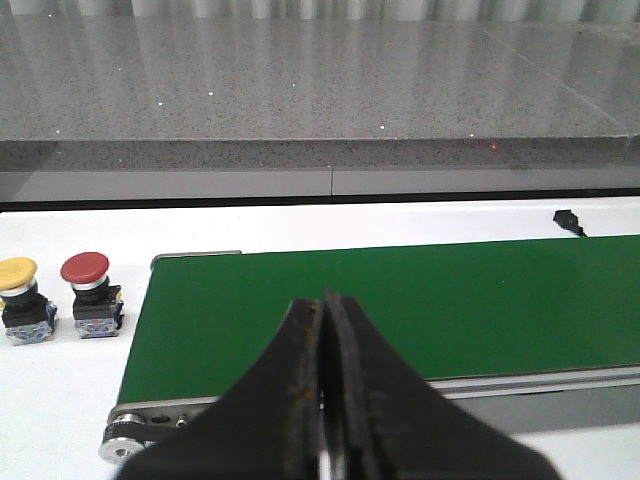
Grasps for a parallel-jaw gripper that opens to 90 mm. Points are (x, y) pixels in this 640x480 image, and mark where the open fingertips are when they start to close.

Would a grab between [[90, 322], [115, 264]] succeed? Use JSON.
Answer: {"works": true}

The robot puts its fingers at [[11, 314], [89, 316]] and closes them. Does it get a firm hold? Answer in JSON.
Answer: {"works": false, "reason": "slips"}

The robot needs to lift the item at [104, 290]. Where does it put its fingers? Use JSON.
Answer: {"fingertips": [[59, 291], [125, 291]]}

